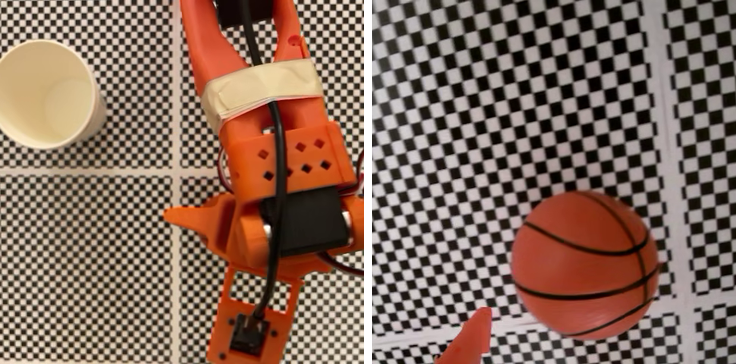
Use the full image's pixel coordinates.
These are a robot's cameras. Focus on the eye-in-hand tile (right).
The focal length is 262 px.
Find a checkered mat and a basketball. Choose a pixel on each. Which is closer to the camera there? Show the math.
Checkered mat: pixel (398, 151), depth: about 15.1 cm
Basketball: pixel (585, 261), depth: about 9.3 cm
Compare the depths: 9.3 < 15.1
Closer: basketball
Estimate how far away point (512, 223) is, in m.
0.154
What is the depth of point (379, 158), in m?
0.153
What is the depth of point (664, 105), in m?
0.133
